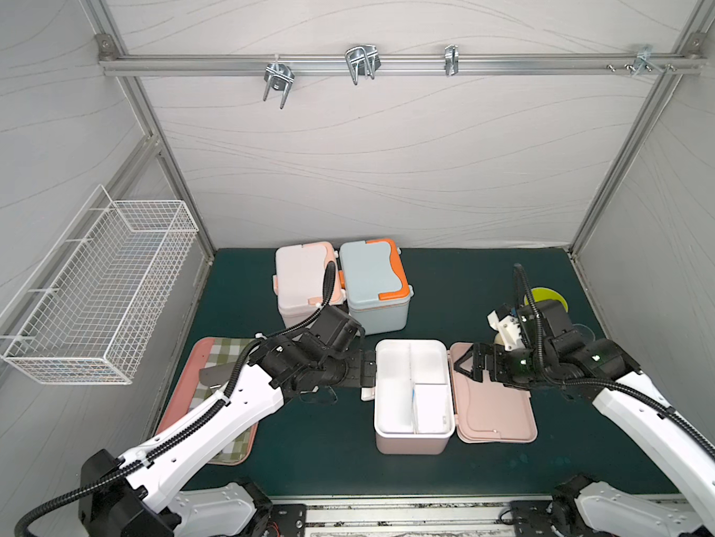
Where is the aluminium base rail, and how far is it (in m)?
(278, 523), 0.750 m
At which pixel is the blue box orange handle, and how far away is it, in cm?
(381, 293), 93.3 cm
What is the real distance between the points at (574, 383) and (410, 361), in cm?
41.4
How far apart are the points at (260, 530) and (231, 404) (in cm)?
34.7
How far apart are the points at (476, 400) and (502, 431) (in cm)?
7.8
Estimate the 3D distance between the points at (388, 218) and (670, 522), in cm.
92.8
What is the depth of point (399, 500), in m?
0.782
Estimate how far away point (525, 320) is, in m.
0.595
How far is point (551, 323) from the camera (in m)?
0.572
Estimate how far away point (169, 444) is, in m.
0.419
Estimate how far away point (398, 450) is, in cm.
83.5
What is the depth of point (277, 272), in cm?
98.5
